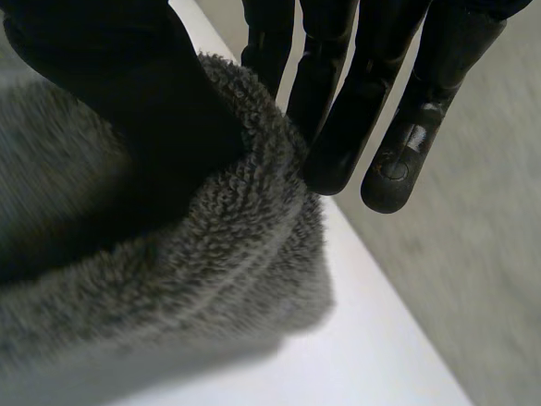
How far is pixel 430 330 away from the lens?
61.3 cm

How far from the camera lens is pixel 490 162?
573 mm

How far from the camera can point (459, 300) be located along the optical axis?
0.59 metres

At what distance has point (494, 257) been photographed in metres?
0.57

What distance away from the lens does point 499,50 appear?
56.8 cm

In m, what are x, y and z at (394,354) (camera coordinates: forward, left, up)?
(0.469, -0.161, -0.197)

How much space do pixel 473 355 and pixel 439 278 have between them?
13.1cm

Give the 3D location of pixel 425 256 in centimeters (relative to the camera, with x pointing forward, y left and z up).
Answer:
(61.8, -26.5, -9.2)

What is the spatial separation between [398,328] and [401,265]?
0.440 feet

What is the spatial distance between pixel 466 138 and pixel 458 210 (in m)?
0.12

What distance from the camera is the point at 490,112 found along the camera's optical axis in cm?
57.4

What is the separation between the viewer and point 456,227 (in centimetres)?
59.7

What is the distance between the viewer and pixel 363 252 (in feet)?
2.08

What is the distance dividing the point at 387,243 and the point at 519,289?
8.23 inches

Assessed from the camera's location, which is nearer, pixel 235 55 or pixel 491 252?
pixel 491 252

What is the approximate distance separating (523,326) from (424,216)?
221mm

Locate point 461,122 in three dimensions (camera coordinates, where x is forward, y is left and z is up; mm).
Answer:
(594, -314, 133)

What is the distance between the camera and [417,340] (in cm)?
56.4

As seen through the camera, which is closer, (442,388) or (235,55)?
(442,388)

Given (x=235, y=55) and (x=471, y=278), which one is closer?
(x=471, y=278)

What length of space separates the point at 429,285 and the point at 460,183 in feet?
0.58
